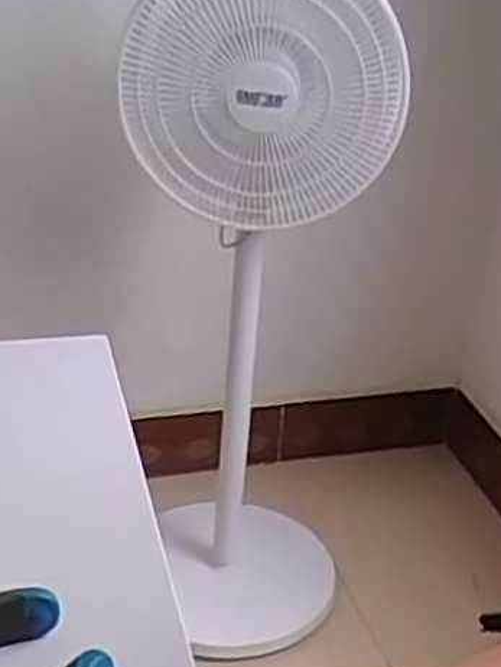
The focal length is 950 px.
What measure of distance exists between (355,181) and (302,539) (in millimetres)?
676

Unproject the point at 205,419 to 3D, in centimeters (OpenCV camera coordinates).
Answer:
(-8.3, 16.0, 177.2)

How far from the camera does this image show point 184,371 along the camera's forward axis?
1.89 metres

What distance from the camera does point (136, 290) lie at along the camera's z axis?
65.56 inches

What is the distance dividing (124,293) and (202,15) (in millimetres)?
666

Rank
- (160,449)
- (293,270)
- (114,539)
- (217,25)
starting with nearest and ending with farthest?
(114,539) < (217,25) < (293,270) < (160,449)

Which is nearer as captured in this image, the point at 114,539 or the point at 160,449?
the point at 114,539

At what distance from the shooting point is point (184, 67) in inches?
44.31

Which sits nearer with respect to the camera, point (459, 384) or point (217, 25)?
point (217, 25)

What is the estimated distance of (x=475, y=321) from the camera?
1.63 m

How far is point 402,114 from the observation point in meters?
1.13

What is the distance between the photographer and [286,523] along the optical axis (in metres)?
1.61

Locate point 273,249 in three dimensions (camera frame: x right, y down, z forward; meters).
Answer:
(0.030, -0.108, 1.243)

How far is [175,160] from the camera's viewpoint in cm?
120.0

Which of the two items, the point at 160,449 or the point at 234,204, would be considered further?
the point at 160,449

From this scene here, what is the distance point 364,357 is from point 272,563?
0.41 meters

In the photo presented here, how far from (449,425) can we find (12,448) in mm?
1499

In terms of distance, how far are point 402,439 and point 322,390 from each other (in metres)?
0.21

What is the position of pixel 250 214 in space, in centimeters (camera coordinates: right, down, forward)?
(0.0, -14.7, 120.5)

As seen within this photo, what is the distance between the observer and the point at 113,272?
1.61m

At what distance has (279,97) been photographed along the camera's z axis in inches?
44.20

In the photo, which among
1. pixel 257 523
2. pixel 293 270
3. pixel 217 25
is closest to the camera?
pixel 217 25

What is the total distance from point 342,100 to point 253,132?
0.11m
